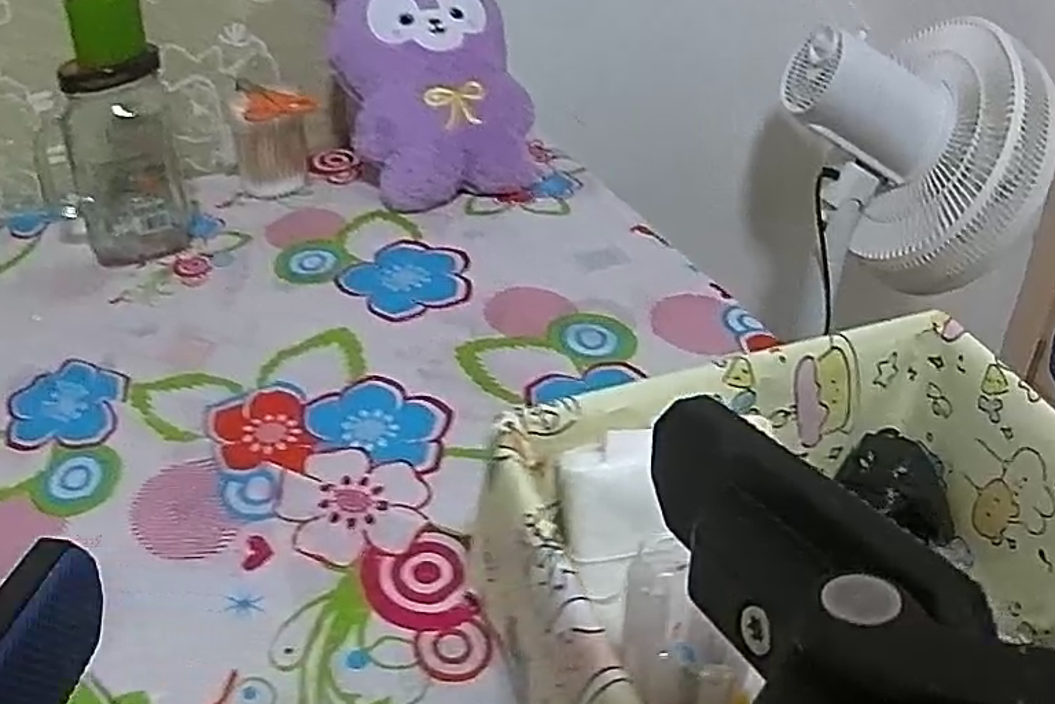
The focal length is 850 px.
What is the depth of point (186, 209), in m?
0.573
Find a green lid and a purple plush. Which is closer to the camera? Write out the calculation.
Green lid: pixel (106, 14), depth ≈ 49.3 cm
Purple plush: pixel (419, 44), depth ≈ 59.6 cm
Depths: 49.3 < 59.6
Answer: green lid
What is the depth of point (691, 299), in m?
0.498
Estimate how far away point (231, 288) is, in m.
0.533
